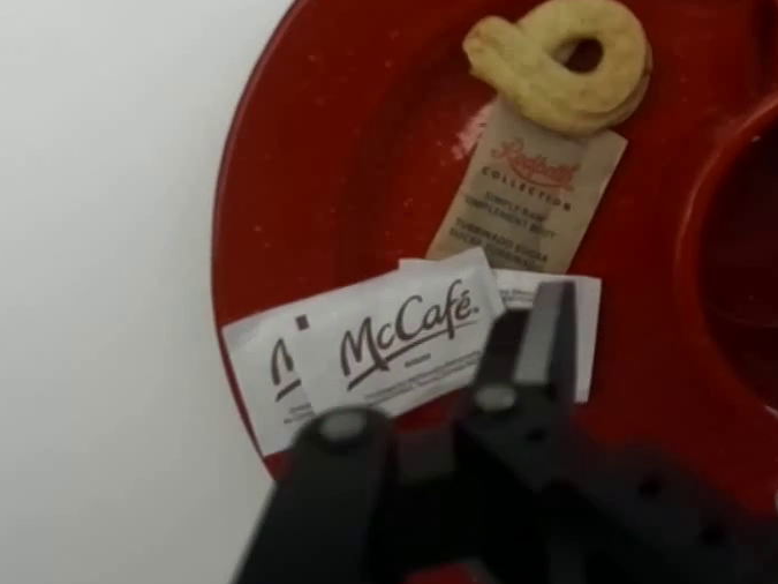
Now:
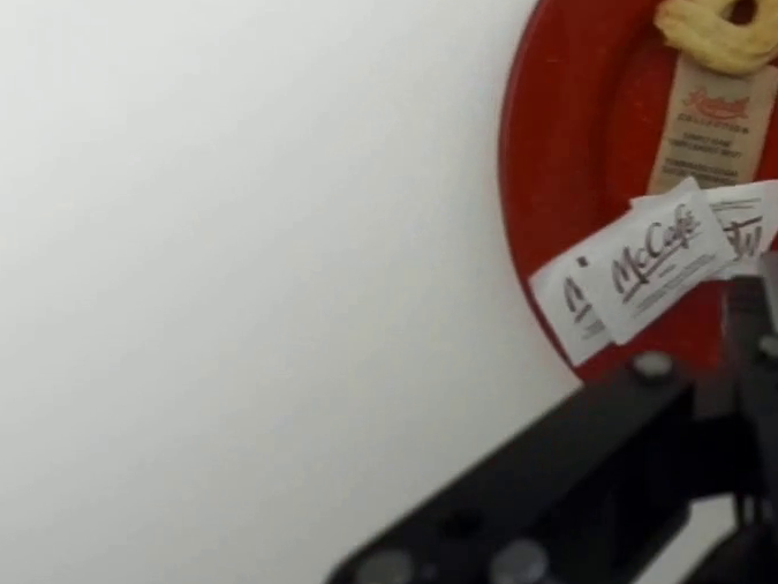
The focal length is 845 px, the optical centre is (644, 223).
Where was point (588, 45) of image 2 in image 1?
[370, 53]
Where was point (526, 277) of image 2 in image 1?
[222, 327]
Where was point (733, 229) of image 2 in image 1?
hidden
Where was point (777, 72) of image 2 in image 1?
[621, 142]
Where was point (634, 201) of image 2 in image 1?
[402, 262]
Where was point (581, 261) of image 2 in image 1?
[300, 321]
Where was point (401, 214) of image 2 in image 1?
[110, 212]
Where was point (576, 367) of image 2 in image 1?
[267, 457]
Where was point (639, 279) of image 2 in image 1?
[375, 363]
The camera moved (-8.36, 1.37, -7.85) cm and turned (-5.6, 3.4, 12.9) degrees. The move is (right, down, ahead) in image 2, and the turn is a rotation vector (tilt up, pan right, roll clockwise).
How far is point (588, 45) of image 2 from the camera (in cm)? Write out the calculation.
Match in image 1: (370, 53)
Lens distortion: small
With the camera's turn undone = (370, 53) rotated by (5.6, -3.4, -12.9) degrees = (265, 36)
Disparity in x = 265 - 588 = -323 px
Pixels from centre = 265 - 644 = -379 px
Depth = (focal length · move right - pixels from centre · move ahead) / disparity = (845 · (-8.36) - (-379) · (-7.85)) / (-323) = (-7064.2 - 2975.15) / (-323) = -10039.35 / (-323) = 31.1 cm
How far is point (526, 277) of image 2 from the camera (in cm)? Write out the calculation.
Match in image 1: (222, 327)
Lens distortion: small
With the camera's turn undone = (222, 327) rotated by (5.6, -3.4, -12.9) degrees = (189, 345)
Disparity in x = 189 - 526 = -337 px
Pixels from centre = 189 - 644 = -455 px
Depth = (focal length · move right - pixels from centre · move ahead) / disparity = (845 · (-8.36) - (-455) · (-7.85)) / (-337) = (-7064.2 - 3571.75) / (-337) = -10635.95 / (-337) = 31.6 cm
